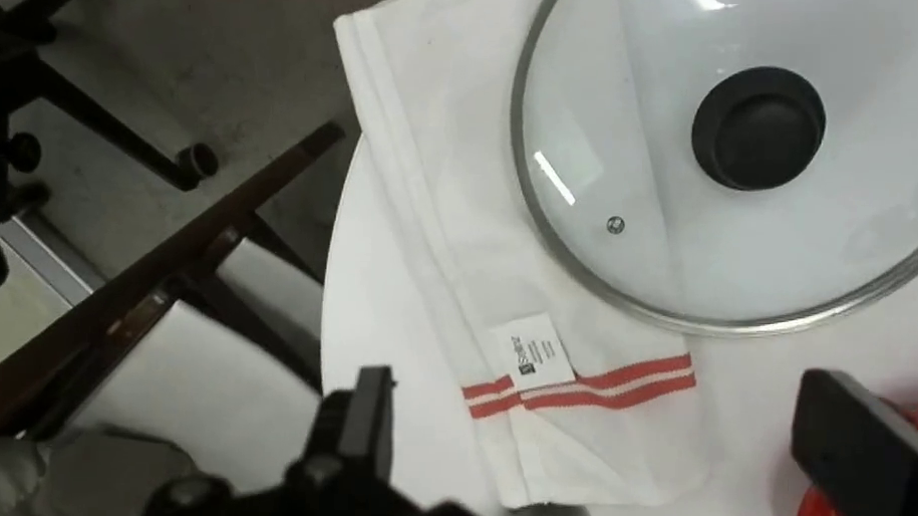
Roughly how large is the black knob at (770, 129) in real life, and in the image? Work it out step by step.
Real span ~ 5.7 cm
Edges: (693, 129), (824, 129)
Span in the image = 824 - 693 = 131 px
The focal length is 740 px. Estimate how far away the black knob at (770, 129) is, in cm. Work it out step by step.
Depth = focal length * real span / span in the image = 740 * 5.7 / 131 = 32.2 cm
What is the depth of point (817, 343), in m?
0.437
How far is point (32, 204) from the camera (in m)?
1.458
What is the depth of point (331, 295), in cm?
50.0
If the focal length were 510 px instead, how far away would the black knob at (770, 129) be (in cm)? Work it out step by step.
Depth = focal length * real span / span in the image = 510 * 5.7 / 131 = 22.2 cm
